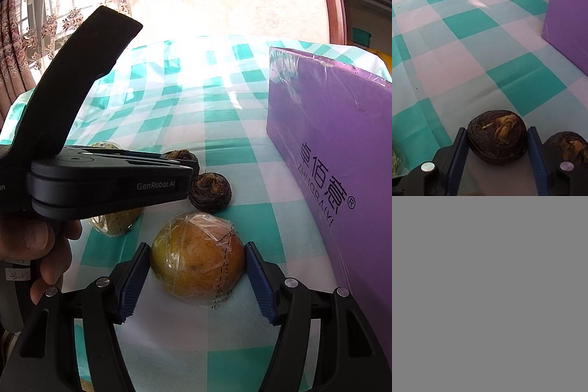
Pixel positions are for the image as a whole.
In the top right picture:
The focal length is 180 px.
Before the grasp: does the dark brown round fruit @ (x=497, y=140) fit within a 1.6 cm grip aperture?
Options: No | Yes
No
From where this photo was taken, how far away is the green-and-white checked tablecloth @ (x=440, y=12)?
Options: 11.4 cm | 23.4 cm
23.4 cm
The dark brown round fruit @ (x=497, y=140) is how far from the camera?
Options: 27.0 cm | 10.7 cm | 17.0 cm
10.7 cm
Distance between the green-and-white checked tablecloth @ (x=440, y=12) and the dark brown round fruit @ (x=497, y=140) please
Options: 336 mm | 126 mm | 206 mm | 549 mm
206 mm
